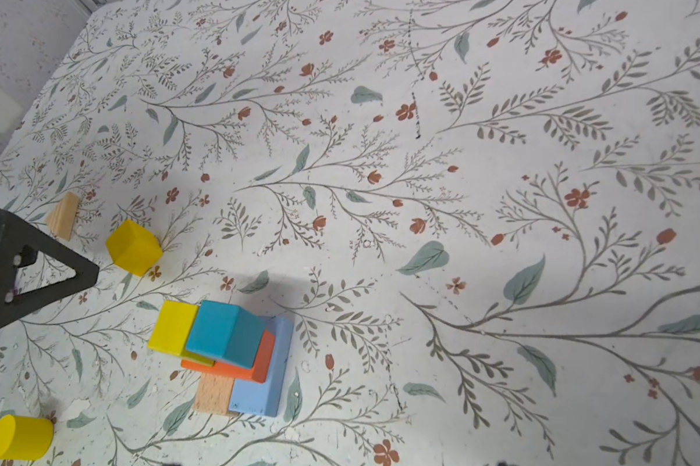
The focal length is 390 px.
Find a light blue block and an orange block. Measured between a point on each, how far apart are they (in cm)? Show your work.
Light blue block: at (226, 332), depth: about 21.9 cm
Orange block: at (257, 371), depth: about 24.2 cm
Offset in the image plane: about 2.9 cm
Depth offset = 24.2 - 21.9 = 2.3 cm
Distance = sqrt(offset in the image plane^2 + depth offset^2) = sqrt(2.9^2 + 2.3^2) = 3.7 cm
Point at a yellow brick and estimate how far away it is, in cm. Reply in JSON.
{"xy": [132, 245], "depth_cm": 33.2}
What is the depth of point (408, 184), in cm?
28.7
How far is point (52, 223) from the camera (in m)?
0.420
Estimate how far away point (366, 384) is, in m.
0.240
